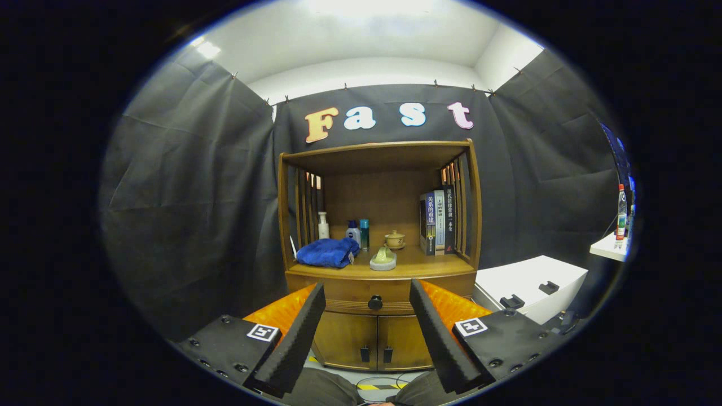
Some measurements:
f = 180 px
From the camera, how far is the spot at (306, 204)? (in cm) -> The distance from the camera to the spot at (306, 204) is 69.8 centimeters.
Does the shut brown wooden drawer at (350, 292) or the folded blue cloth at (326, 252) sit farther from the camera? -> Depth comparison of the shut brown wooden drawer at (350, 292) and the folded blue cloth at (326, 252): the farther is the folded blue cloth.
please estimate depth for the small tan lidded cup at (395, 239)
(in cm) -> As far as I can tell, the small tan lidded cup at (395, 239) is 74.1 centimeters from the camera.
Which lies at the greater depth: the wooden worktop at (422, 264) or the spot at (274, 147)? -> From the camera's viewpoint, the farther of the wooden worktop at (422, 264) and the spot at (274, 147) is the spot at (274, 147).
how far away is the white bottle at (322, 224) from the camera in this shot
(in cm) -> In camera coordinates, the white bottle at (322, 224) has a depth of 77.2 centimeters.
